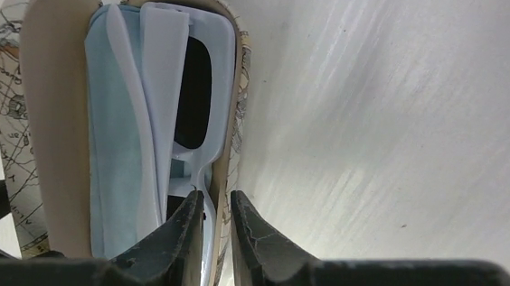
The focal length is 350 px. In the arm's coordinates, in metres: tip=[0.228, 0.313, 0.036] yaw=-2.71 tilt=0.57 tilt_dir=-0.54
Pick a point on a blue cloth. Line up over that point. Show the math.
Blue cloth: at (118, 138)
Where the gripper would land: (223, 188)
Offset right in the image ~ -0.040 m
Offset up in the image ~ 0.024 m
Image right, in the arm's axes = (cos(yaw), sin(yaw)) = (cos(-2.71), sin(-2.71)) = (-0.908, -0.418)
Image up, in the arm's axes = (-sin(yaw), cos(yaw)) = (0.418, -0.908)
Move = offset right * image right + offset up * image up = -0.040 * (-0.908, -0.418) + 0.024 * (0.418, -0.908) = (0.046, -0.005) m
Target = tip + move = (0.228, 0.313) + (0.046, -0.005) = (0.274, 0.308) m
Length of the move = sqrt(0.046**2 + (-0.005)**2) = 0.046 m
Lined up already (within 0.02 m)? 0.046 >= 0.02, so no
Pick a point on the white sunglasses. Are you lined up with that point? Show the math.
White sunglasses: at (163, 49)
Where the gripper would land: (223, 188)
Offset right in the image ~ -0.018 m
Offset up in the image ~ 0.060 m
Image right, in the arm's axes = (cos(yaw), sin(yaw)) = (cos(-2.71), sin(-2.71)) = (-0.908, -0.418)
Image up, in the arm's axes = (-sin(yaw), cos(yaw)) = (0.418, -0.908)
Move = offset right * image right + offset up * image up = -0.018 * (-0.908, -0.418) + 0.060 * (0.418, -0.908) = (0.041, -0.047) m
Target = tip + move = (0.228, 0.313) + (0.041, -0.047) = (0.269, 0.266) m
Length of the move = sqrt(0.041**2 + (-0.047)**2) = 0.062 m
Lined up (within 0.02 m)? 0.062 >= 0.02, so no
